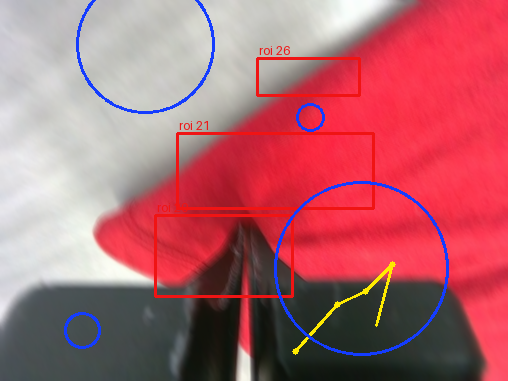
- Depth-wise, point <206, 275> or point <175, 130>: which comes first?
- Point <206, 275>
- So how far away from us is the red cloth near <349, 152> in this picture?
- 12.4 centimetres
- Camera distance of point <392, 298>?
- 3.4 centimetres
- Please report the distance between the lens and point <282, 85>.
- 11.4 centimetres
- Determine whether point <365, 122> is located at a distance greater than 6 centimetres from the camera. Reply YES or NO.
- YES
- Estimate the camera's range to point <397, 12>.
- 9.7 centimetres
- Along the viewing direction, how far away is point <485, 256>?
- 14.1 centimetres
